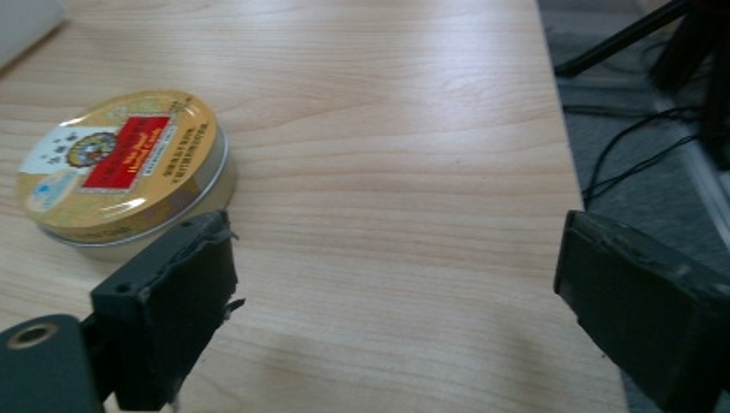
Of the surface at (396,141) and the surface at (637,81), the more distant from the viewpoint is the surface at (637,81).
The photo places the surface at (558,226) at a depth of 0.130 meters.
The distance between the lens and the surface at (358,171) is 0.152 meters.
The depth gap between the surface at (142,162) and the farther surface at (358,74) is 0.065 meters.
